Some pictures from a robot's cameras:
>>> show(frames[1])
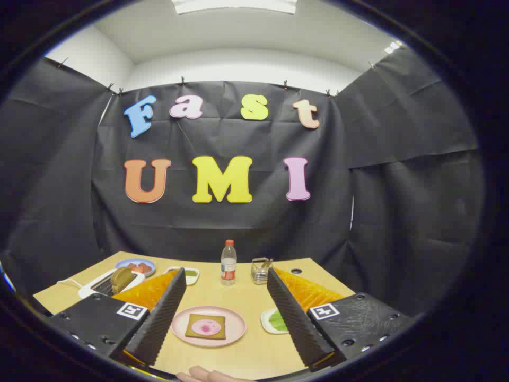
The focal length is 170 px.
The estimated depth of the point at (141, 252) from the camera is 83 centimeters.
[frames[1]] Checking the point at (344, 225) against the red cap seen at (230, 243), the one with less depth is the red cap seen at (230, 243).
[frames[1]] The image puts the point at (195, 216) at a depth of 95 centimeters.
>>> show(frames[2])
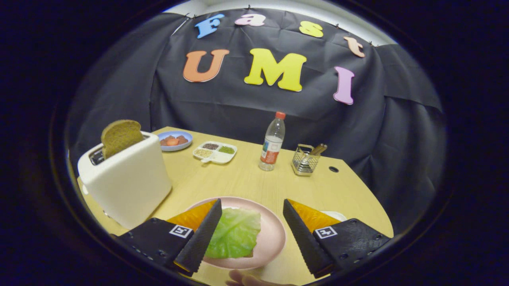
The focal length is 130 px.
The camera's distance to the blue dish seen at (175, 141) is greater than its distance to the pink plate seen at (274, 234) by 30 centimeters.
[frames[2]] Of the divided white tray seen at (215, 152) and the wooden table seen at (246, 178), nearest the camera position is the wooden table.
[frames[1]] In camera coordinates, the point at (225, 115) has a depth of 102 centimeters.
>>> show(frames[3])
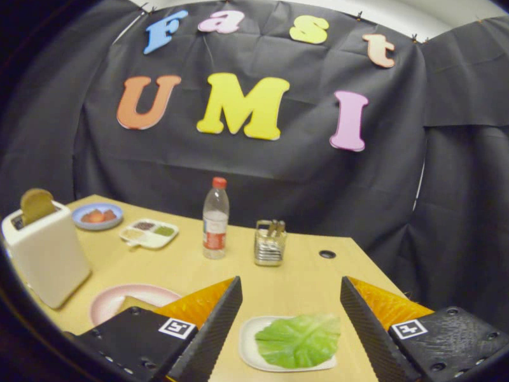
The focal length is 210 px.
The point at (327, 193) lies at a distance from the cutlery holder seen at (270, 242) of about 47 centimeters.
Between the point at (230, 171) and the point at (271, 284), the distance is 55 centimeters.
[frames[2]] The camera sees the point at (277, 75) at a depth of 67 centimeters.
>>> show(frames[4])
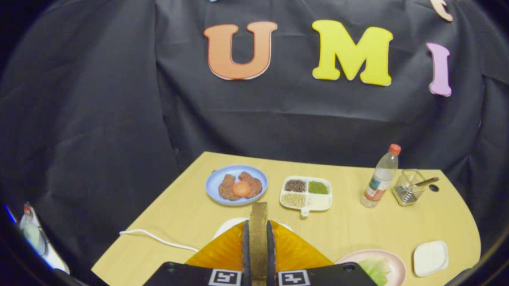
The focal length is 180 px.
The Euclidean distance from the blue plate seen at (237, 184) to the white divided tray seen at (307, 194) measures 22 centimeters.
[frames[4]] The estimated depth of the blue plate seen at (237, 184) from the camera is 57 centimeters.
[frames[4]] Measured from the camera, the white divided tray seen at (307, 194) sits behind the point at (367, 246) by 21 centimeters.
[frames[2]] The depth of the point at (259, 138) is 81 centimeters.
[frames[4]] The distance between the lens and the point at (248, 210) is 49 centimeters.
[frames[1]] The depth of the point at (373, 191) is 86 centimeters.
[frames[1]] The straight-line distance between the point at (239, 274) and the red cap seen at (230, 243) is 25 centimeters.
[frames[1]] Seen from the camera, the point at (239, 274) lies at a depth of 71 centimeters.
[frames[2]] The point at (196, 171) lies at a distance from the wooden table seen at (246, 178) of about 17 centimeters.
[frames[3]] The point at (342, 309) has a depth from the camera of 33 centimeters.
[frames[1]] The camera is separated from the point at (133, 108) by 89 centimeters.
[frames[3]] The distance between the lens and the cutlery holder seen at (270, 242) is 48 centimeters.
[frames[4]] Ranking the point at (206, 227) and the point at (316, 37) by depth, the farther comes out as the point at (316, 37).
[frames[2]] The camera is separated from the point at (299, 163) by 46 centimeters.
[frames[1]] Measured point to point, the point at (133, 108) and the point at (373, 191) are 178 centimeters apart.
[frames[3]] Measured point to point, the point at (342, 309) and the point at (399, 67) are 119 centimeters apart.
